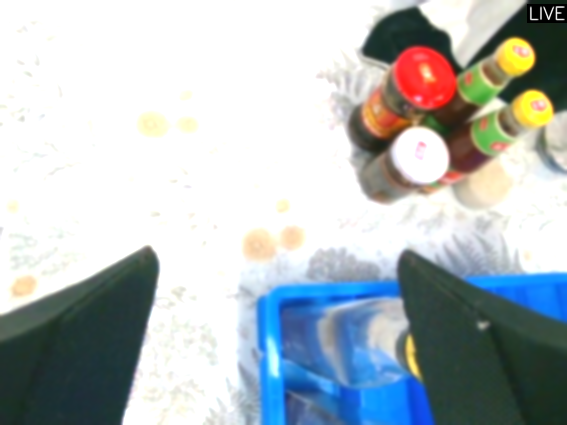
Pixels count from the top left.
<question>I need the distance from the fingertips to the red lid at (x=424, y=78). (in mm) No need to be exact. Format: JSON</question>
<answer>{"result_mm": 322}</answer>
